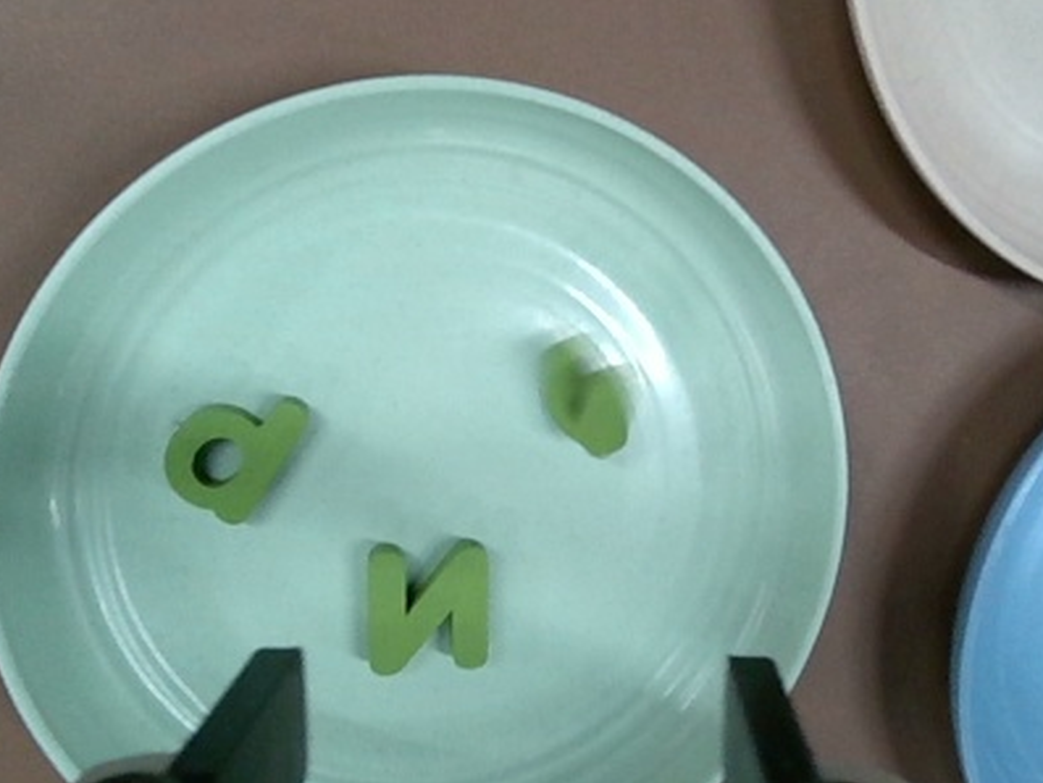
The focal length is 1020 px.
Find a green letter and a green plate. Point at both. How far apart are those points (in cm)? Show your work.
Green letter: pixel (403, 618), depth: about 24.6 cm
Green plate: pixel (374, 250), depth: about 24.1 cm
Gap in the image plane: about 8.9 cm
Depth gap = 24.6 - 24.1 = 0.5 cm
Straight-line distance = sqrt(gap in the image plane^2 + depth gap^2) = sqrt(8.9^2 + 0.5^2) = 8.9 cm
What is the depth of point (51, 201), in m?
0.230
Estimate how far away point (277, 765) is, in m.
0.144
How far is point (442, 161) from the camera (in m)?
0.236
